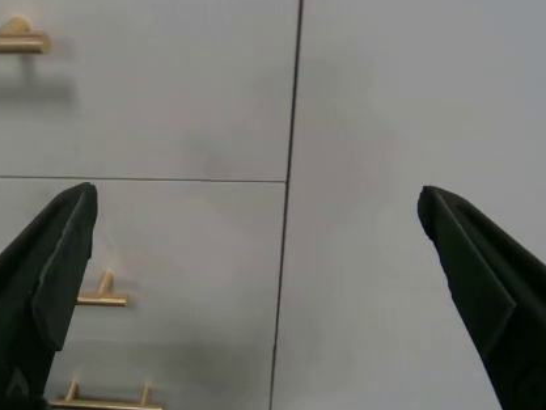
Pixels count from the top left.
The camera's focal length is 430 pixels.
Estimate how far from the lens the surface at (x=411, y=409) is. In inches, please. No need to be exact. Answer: about 26 in
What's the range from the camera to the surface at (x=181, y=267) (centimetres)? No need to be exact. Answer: about 39 cm
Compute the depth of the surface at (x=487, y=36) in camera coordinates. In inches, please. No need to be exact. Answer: about 10 in
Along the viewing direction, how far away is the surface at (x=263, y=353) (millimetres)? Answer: about 505 mm
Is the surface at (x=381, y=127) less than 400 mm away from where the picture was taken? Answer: yes
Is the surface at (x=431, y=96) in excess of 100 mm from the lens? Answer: yes
